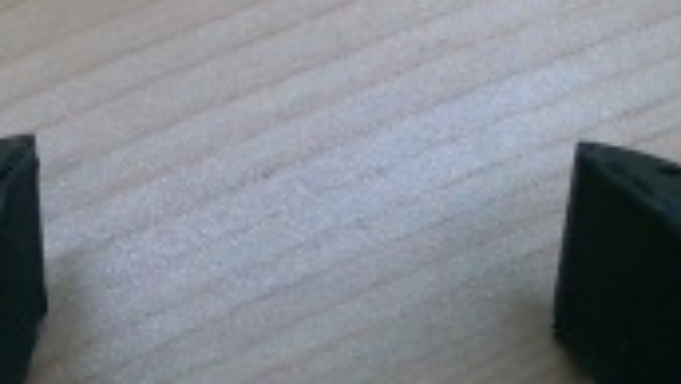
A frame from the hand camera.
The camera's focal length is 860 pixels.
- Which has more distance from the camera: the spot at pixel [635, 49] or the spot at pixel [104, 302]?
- The spot at pixel [635, 49].
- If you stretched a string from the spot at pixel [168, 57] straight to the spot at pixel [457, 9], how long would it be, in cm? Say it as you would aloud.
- Four centimetres.
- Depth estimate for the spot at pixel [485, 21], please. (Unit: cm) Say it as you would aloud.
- Thirteen centimetres.
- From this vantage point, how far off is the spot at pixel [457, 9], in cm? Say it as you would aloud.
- Thirteen centimetres.
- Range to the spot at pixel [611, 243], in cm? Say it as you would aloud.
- Nine centimetres.
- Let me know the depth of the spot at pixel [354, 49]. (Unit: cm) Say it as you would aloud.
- Thirteen centimetres.
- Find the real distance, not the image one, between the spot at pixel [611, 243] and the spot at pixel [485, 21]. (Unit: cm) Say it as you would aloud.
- Six centimetres.
